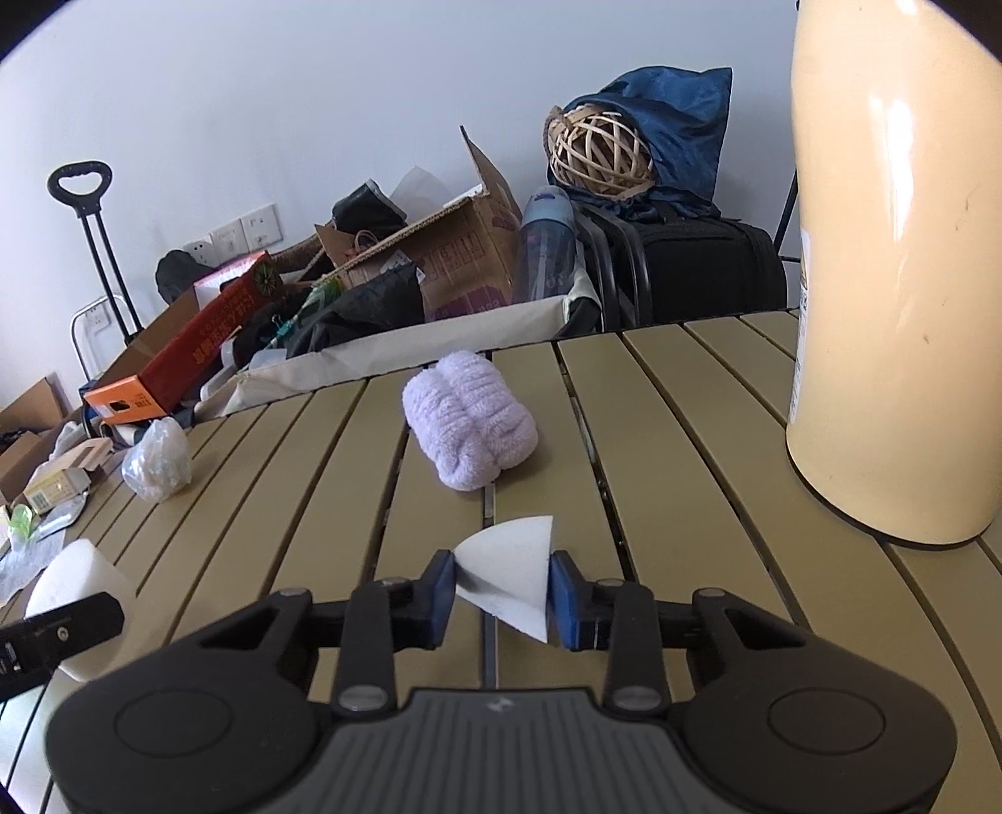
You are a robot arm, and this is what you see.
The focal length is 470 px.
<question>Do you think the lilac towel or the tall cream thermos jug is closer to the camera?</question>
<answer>the tall cream thermos jug</answer>
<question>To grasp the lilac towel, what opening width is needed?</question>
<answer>5.2 cm</answer>
